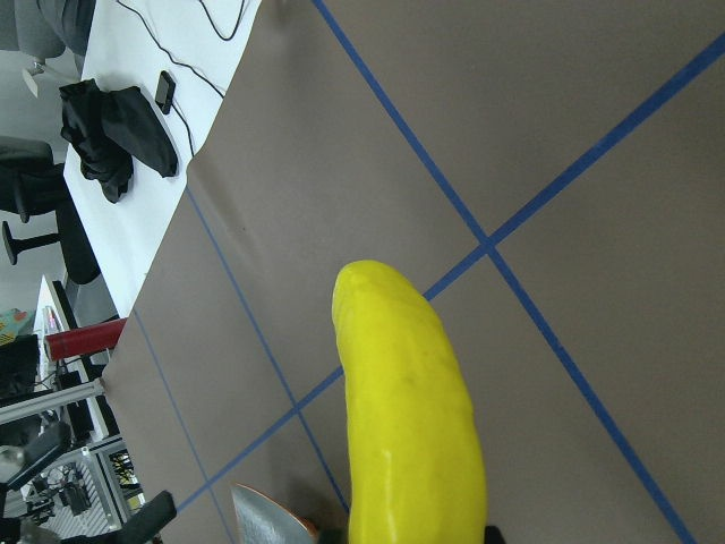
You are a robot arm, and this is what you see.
Which object lies further away from the lens, the surface at (152, 73) or the surface at (85, 397)? Answer: surface at (85, 397)
Please compute the straight-line distance between the surface at (152, 73) and the surface at (168, 280). Give it in m. Leave out the unit. Answer: 0.454
What is the Euclidean distance between the surface at (181, 450) and the surface at (150, 337), in m? Leave out the unit. Answer: 0.240
How much distance lies between the surface at (527, 17) and the surface at (351, 257), point to point, in m? Leave out the unit. Answer: 0.299
Find the depth of the surface at (351, 257). Give it in m. Leave out the unit. Answer: 0.596
how much behind the surface at (527, 17) is the surface at (181, 450)
Give it in m. Leave out the unit. Answer: 0.661
distance camera the surface at (150, 337)
Give it in m. Leave out the unit. Answer: 1.078
